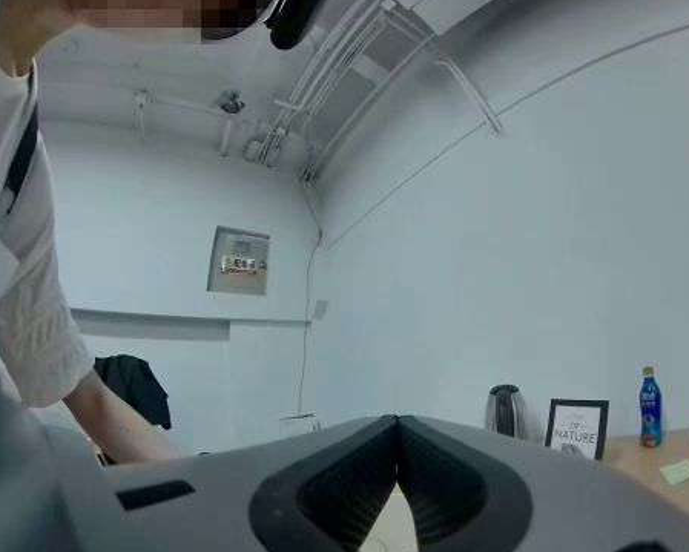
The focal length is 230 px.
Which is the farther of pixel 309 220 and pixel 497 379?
pixel 309 220

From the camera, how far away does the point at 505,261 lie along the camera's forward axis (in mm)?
748

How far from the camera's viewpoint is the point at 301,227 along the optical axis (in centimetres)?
222.1

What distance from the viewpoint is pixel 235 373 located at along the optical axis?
1.613 meters

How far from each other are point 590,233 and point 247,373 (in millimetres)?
2095

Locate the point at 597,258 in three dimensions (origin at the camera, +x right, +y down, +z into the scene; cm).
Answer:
(76.5, -8.5, 46.3)

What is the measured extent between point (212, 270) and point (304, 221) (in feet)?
3.059

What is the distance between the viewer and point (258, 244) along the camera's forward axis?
1.983 meters

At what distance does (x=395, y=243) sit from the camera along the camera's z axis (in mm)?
1322

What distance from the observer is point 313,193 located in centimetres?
241.4

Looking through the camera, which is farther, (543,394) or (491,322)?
(491,322)

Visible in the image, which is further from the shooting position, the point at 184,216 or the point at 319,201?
the point at 319,201

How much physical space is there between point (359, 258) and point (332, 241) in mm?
475

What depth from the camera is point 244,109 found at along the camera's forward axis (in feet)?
5.644

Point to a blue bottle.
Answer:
(649, 408)

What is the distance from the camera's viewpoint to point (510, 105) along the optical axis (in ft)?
2.593

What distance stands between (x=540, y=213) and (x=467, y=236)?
0.320 m

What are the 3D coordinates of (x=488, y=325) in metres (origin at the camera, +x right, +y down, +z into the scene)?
(0.543, 0.183, 0.758)
